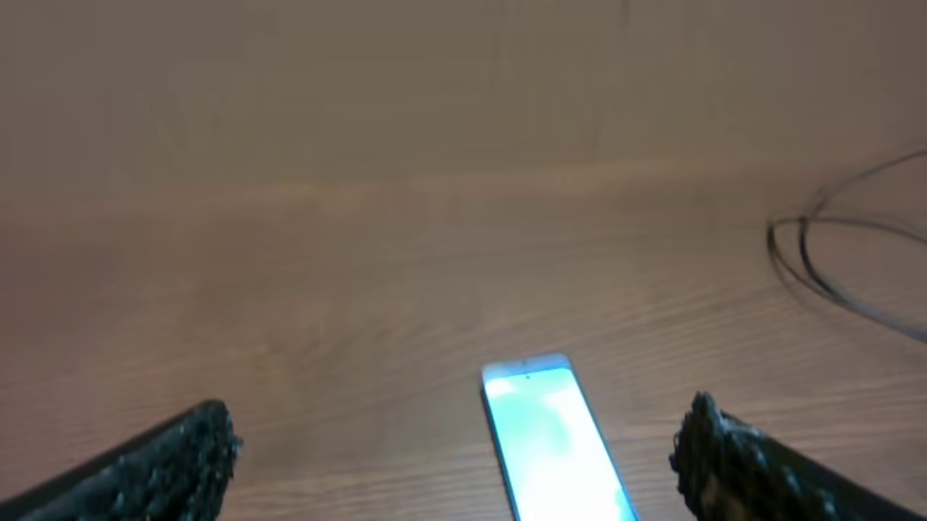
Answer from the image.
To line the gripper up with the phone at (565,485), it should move 67 mm right and 199 mm down.
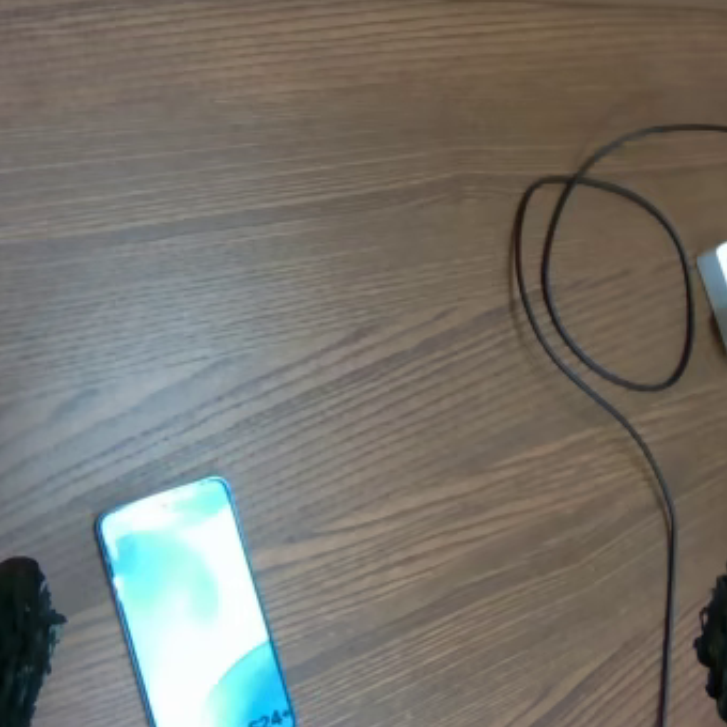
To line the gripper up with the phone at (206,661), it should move 105 mm left and 258 mm down.
